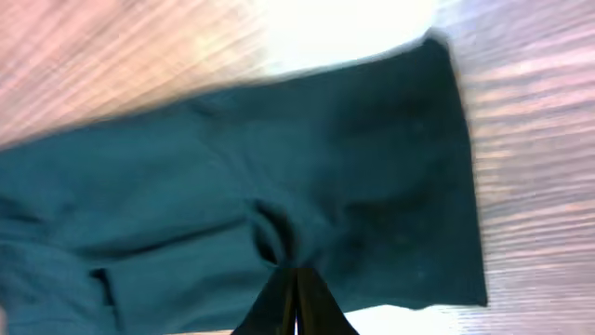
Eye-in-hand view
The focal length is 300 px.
<question>How far from the dark cloth located at (373, 167) is the spot at (89, 90)? Use cm.</question>
<answer>20.4 cm.</answer>
<question>Please tell me the depth of the dark cloth located at (373, 167) as seen from the camera. Use cm.</question>
<answer>17.1 cm.</answer>
<question>If I drew a straight line from the spot at (129, 272) to the spot at (453, 43), how long would it be? Use cm.</question>
<answer>28.0 cm.</answer>
<question>How far off is the spot at (164, 125) from whoever took this picture? Use cm.</question>
<answer>19.7 cm.</answer>
<question>Distance, the spot at (164, 125) to the spot at (369, 266)? Use cm.</question>
<answer>16.0 cm.</answer>
<question>Measure the straight-line distance from the spot at (279, 97) to the spot at (42, 315). Use cm.</question>
<answer>33.1 cm.</answer>
<question>Which of the spot at (42, 315) or the spot at (369, 266) is the shorter distance from the camera?</question>
<answer>The spot at (369, 266).</answer>
